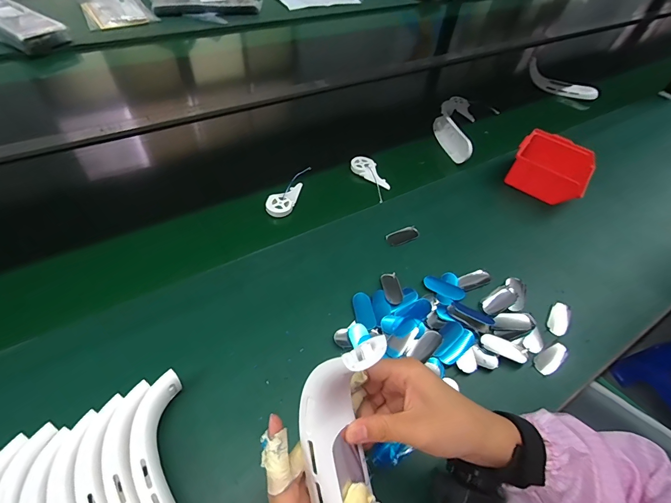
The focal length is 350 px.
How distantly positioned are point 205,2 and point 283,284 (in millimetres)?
1066

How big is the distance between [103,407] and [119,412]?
0.061 ft

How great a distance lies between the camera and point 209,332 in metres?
0.43

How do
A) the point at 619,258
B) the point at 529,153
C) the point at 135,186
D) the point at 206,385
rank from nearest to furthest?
the point at 206,385 < the point at 619,258 < the point at 529,153 < the point at 135,186

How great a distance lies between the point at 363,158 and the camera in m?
0.69

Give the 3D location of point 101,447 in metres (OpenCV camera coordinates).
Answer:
(-0.213, 0.178, 0.321)

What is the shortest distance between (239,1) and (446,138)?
0.83m

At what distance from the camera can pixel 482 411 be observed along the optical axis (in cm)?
28.6

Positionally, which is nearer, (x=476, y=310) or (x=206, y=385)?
(x=206, y=385)

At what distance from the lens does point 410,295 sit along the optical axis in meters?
0.49

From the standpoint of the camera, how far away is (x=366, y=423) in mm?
265

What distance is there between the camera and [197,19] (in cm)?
103.7

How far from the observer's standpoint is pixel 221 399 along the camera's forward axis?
39.6 cm

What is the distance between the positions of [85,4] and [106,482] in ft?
4.14

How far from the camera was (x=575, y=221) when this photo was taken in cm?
61.7

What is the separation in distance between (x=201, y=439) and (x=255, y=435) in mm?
55

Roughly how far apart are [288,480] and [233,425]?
180 millimetres

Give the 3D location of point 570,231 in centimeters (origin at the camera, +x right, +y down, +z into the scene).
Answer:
(40.1, -3.4, 60.2)

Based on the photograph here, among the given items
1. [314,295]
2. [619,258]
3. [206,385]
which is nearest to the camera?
[206,385]

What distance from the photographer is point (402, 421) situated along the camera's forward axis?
266mm

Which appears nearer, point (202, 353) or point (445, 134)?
point (202, 353)

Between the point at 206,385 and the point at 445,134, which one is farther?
the point at 445,134

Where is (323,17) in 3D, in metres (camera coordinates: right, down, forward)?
(-0.041, -0.828, 1.245)
